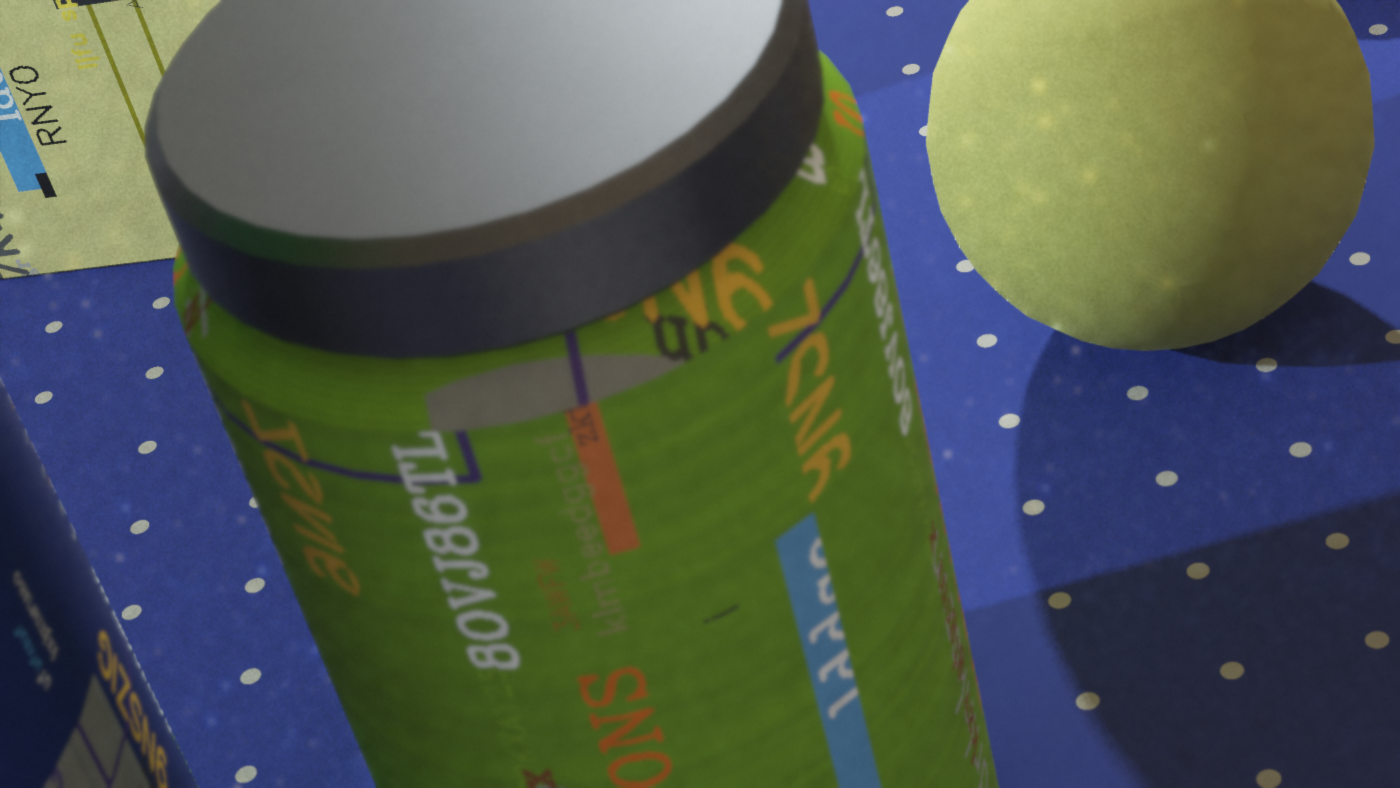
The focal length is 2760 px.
Q: In terms of distance to the camera, which is greater: pixel column 201, row 618 or pixel column 647, row 251? Reply in plain English.
A: It's pixel column 201, row 618.
Q: Tell me which of pixel column 205, row 9 and pixel column 1214, row 521 sits nearer to the lens. Reply in plain English.
A: The closer one is pixel column 1214, row 521.
Q: Between pixel column 1375, row 193 and the ball at column 1150, row 158, what's closest to the camera? Reply in plain English.
A: That's the ball at column 1150, row 158.
Q: I need the depth offset of pixel column 968, row 182 relative to pixel column 366, row 730, please. I need it in centimetres. No need to be exact. Reply in plain English.
A: Roughly 9 centimeters.
Q: Between the ball at column 1150, row 158 and pixel column 366, row 730, how far is it in centimetres? No need to be exact. Reply in plain English.
A: Roughly 14 centimeters in a straight line.
